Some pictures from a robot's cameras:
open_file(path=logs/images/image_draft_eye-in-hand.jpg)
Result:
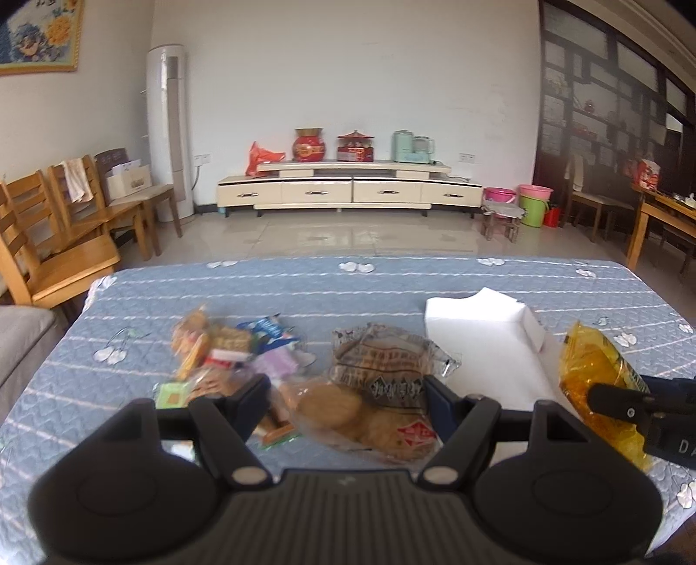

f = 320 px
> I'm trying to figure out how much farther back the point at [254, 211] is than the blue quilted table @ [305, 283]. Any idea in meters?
2.08
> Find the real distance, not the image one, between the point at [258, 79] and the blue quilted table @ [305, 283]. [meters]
2.44
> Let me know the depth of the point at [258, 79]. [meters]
2.10
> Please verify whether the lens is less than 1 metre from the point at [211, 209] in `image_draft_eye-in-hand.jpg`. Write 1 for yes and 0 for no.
0
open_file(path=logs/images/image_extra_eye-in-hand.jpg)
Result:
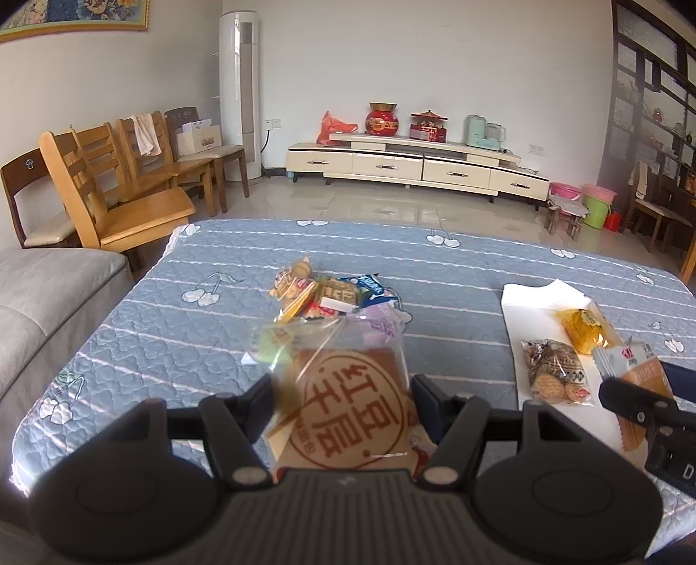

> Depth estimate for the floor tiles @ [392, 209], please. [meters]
2.09
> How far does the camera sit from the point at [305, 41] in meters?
2.01
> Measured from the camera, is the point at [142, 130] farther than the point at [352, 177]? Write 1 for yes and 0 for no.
0
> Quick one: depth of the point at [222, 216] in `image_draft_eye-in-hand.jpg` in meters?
2.51
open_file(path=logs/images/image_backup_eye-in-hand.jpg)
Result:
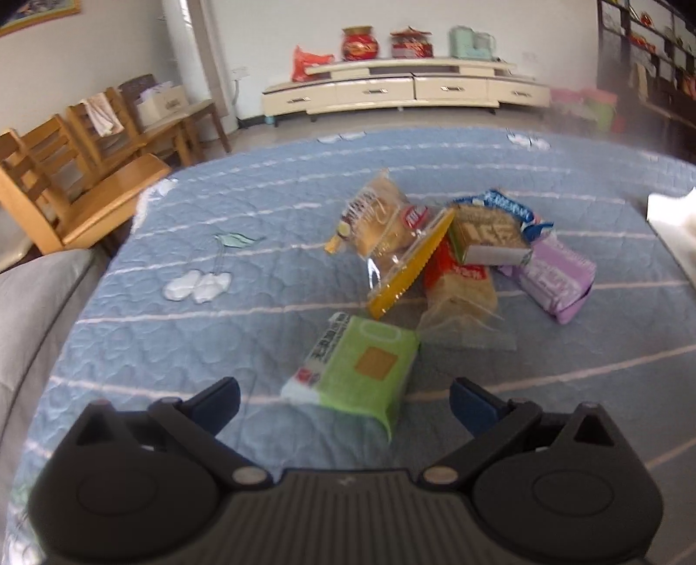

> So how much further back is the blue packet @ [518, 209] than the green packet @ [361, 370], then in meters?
0.06
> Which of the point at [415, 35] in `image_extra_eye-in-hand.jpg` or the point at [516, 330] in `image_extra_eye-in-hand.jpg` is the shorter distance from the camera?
point at [516, 330] in `image_extra_eye-in-hand.jpg`
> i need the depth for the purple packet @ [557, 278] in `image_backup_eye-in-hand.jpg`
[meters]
0.16
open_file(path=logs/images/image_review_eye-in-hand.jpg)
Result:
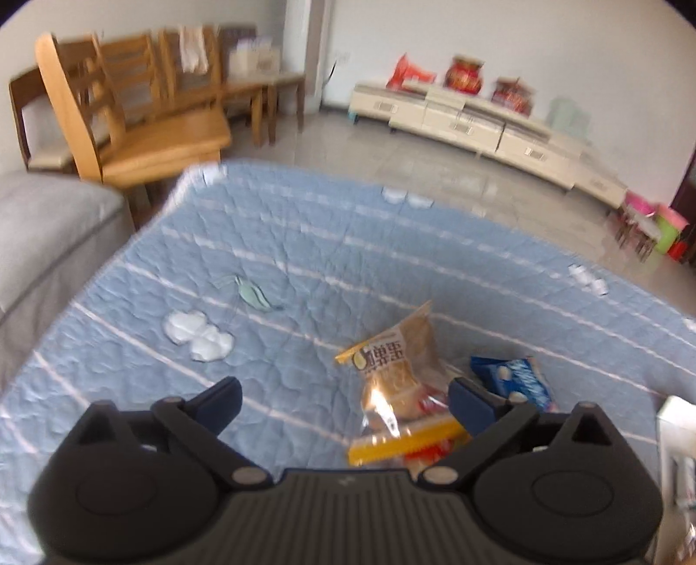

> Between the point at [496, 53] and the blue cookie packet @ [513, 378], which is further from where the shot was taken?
point at [496, 53]
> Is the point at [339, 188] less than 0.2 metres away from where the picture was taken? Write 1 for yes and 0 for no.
0
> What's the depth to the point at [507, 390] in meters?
0.19
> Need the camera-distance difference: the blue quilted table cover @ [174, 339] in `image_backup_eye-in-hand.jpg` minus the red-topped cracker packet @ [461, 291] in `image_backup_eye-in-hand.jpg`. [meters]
0.04
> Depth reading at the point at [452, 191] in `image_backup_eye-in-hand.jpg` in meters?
0.28
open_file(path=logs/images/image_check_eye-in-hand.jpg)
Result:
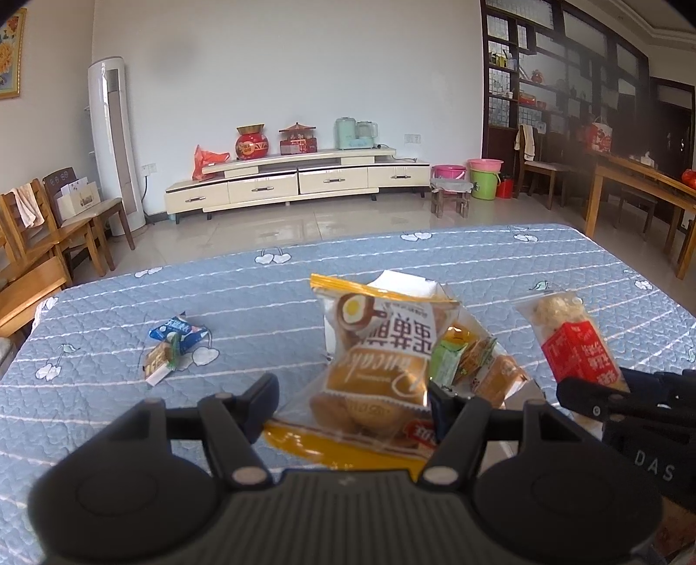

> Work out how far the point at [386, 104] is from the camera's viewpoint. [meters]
2.31
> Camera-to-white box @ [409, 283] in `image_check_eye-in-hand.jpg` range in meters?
0.40
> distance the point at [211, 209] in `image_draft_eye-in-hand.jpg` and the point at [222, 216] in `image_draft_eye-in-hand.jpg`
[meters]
0.22
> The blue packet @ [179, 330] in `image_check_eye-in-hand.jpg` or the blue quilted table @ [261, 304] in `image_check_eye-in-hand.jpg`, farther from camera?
blue quilted table
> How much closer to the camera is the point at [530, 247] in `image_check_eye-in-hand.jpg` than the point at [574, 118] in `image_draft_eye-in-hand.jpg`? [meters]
1.72
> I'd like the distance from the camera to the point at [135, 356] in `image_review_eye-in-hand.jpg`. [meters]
0.20
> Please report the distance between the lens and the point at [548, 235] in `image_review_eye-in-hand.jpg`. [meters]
1.41
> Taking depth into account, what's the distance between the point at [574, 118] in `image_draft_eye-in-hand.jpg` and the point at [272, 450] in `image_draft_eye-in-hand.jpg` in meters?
3.72
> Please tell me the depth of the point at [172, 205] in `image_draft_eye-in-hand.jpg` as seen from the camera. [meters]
2.01
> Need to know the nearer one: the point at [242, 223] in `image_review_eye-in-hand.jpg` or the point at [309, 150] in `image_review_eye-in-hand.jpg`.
point at [242, 223] in `image_review_eye-in-hand.jpg`
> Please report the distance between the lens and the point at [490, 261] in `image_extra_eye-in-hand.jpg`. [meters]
0.54
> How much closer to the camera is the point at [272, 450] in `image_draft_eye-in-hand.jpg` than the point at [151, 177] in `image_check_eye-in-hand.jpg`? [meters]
1.98
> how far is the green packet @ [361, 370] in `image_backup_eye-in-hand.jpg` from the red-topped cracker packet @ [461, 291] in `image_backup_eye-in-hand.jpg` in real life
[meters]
0.06
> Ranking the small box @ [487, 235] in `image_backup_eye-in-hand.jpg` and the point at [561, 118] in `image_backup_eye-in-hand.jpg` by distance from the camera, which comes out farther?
point at [561, 118] in `image_backup_eye-in-hand.jpg`
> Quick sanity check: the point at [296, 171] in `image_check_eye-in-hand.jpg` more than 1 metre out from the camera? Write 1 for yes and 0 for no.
1
